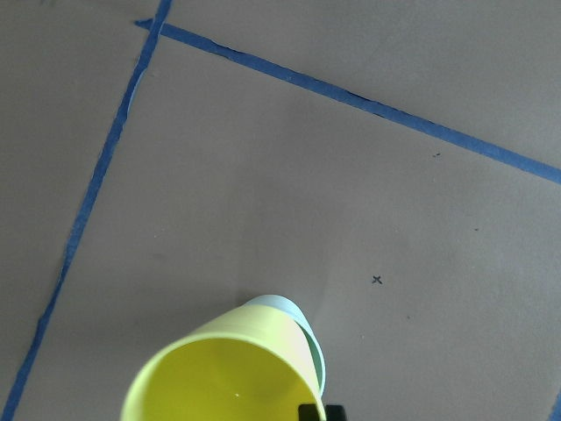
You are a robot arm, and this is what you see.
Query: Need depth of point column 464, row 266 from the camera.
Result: 31.2 cm
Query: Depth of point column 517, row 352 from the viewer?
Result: 31.1 cm
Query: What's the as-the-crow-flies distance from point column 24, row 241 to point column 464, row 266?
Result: 35.0 cm
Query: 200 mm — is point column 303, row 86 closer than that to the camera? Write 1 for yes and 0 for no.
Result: 0
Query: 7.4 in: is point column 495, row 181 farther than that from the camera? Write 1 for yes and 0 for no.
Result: 1
